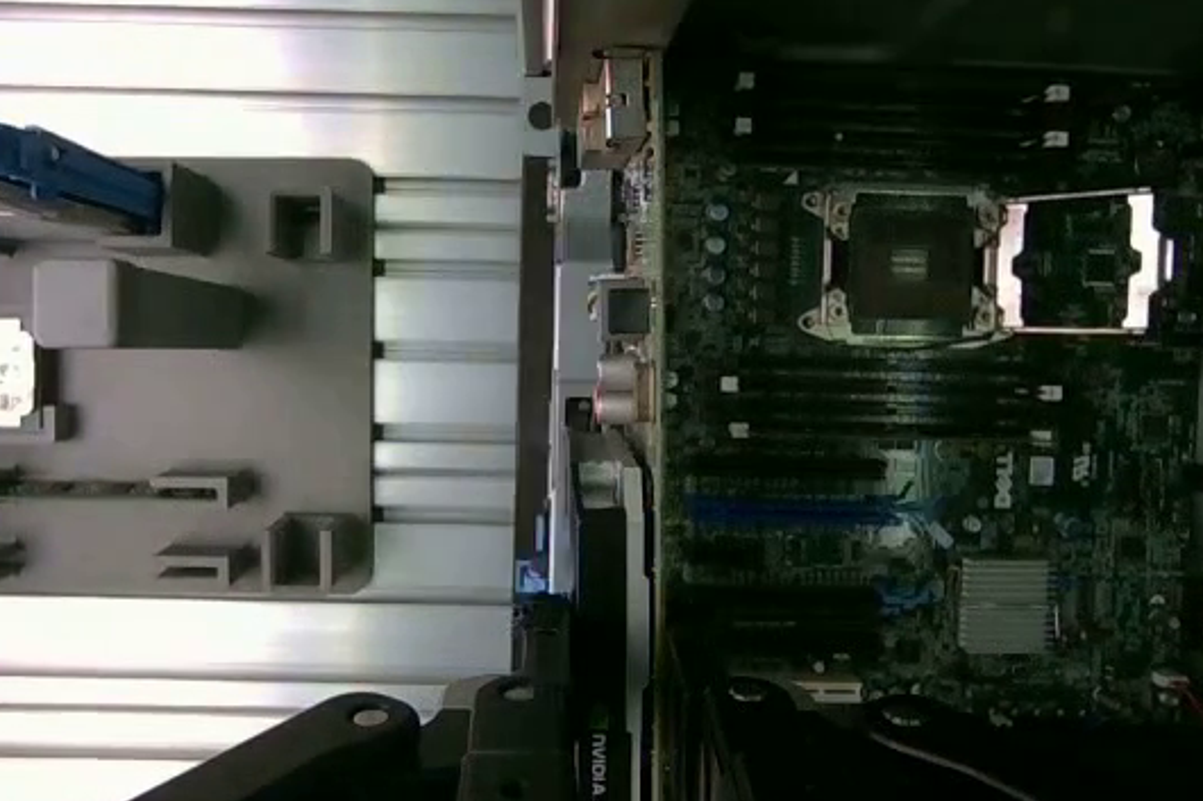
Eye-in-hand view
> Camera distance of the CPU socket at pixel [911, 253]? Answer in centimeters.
Estimated at 41.5 centimeters.
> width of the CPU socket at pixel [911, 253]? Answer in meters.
About 0.080 meters across.
